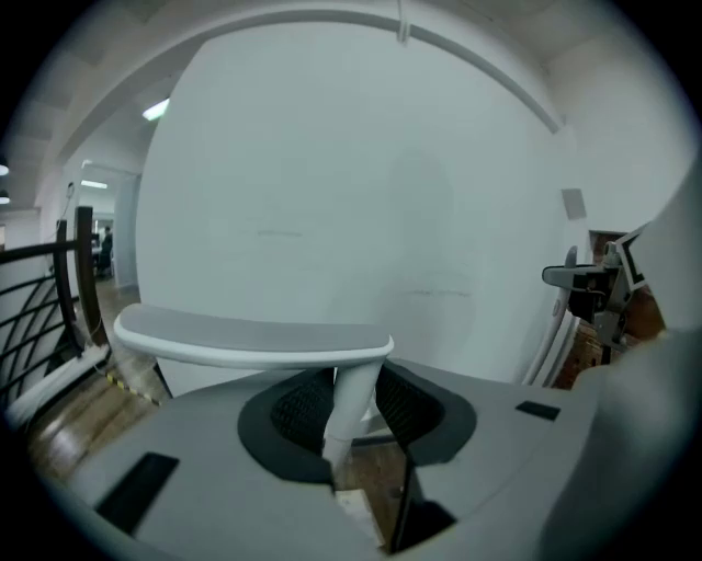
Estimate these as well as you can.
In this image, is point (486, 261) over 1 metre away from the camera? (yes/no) no
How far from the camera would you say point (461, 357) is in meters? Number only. 0.622
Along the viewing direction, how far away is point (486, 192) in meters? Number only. 0.493
